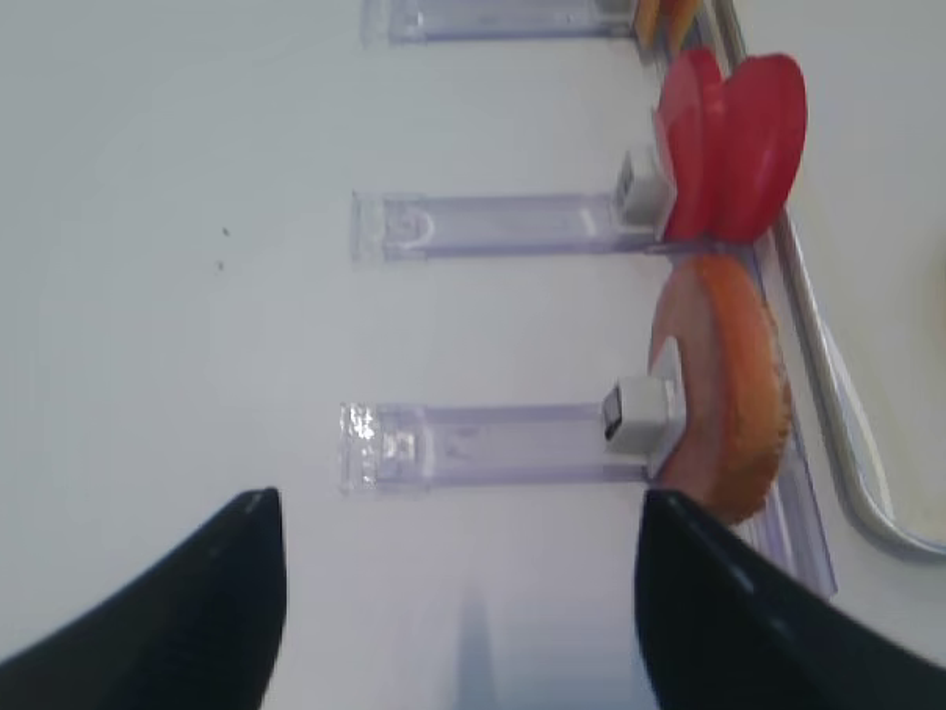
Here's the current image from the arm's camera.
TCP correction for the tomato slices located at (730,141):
11.1 cm right; 3.2 cm up.
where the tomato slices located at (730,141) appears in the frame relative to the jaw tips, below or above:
Above.
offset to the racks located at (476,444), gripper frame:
1.0 cm right; 8.6 cm down; 17.8 cm forward.
